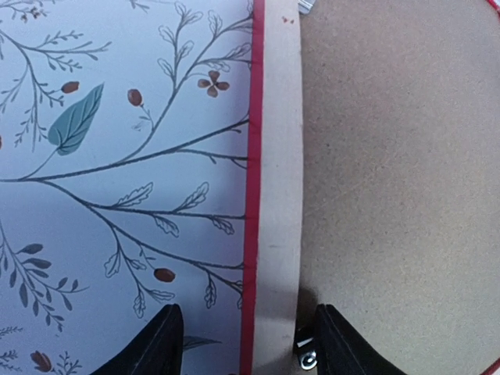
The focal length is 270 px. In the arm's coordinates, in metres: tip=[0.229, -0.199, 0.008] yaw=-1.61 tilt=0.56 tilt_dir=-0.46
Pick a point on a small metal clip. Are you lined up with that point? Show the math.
Small metal clip: at (306, 358)
Where the gripper would land: (248, 318)
Error right in the picture ≈ 0.027 m
Error up in the picture ≈ -0.025 m
Picture right, in the arm's axes = (cos(yaw), sin(yaw)) = (cos(-1.61), sin(-1.61)) = (-0.039, -0.999)
Picture up, in the arm's axes = (-sin(yaw), cos(yaw)) = (0.999, -0.039)
Move = error right × picture right + error up × picture up = 0.027 × (-0.039, -0.999) + (-0.025) × (0.999, -0.039) = (-0.026, -0.026) m
Goal = tip + move = (0.229, -0.199) + (-0.026, -0.026) = (0.203, -0.225) m
Length of the move = √((-0.026)² + (-0.026)²) = 0.037 m
Lined up (within 0.02 m)? 0.037 ≥ 0.02, so no
